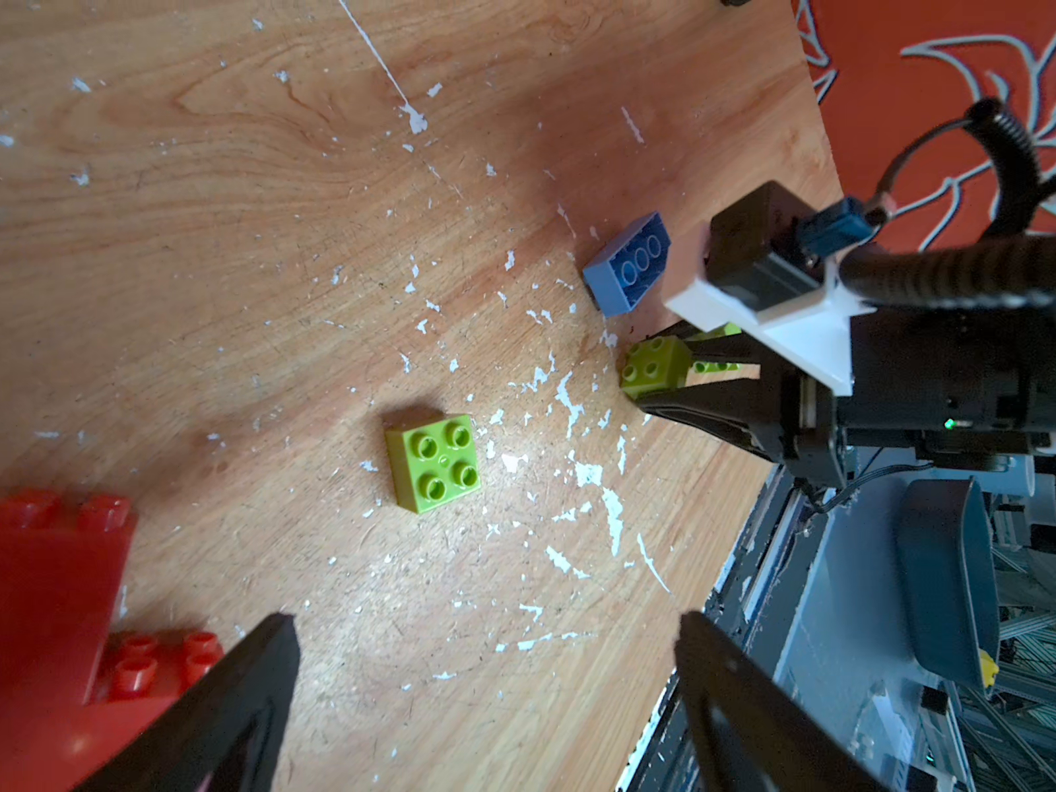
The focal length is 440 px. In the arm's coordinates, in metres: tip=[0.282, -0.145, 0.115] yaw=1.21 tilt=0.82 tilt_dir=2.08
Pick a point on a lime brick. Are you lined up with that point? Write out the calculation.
Lime brick: pixel (431, 452)
Spot straight below the gripper: (343, 546)
Offset right in the image ~ 0.028 m
Offset up in the image ~ 0.034 m
Image right, in the arm's axes = (cos(yaw), sin(yaw)) = (cos(1.21), sin(1.21)) = (0.353, 0.936)
Image up, in the arm's axes = (-sin(yaw), cos(yaw)) = (-0.936, 0.353)
Move = offset right * image right + offset up * image up = 0.028 * (0.353, 0.936) + 0.034 * (-0.936, 0.353) = (-0.022, 0.038) m
New position = tip + move = (0.282, -0.145) + (-0.022, 0.038) = (0.260, -0.107) m
Length of the move = sqrt((-0.022)**2 + 0.038**2) = 0.044 m
Lined up (within 0.02 m)? 0.044 >= 0.02, so no
